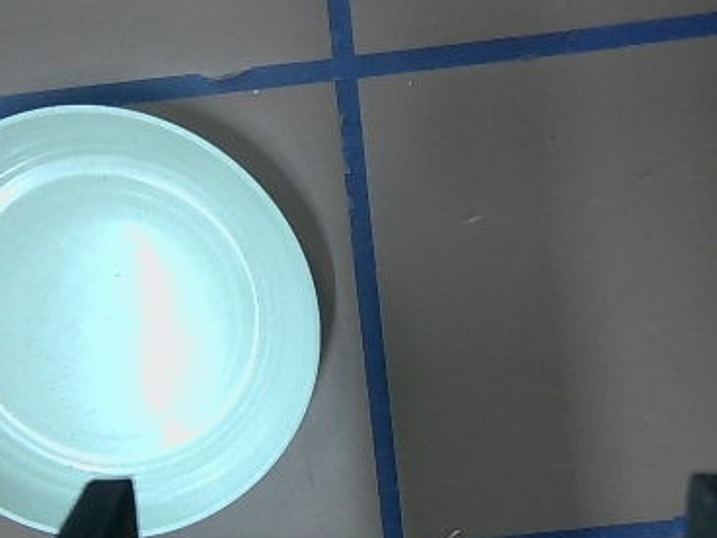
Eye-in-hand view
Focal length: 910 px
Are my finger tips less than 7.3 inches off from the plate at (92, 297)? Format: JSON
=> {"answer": false}
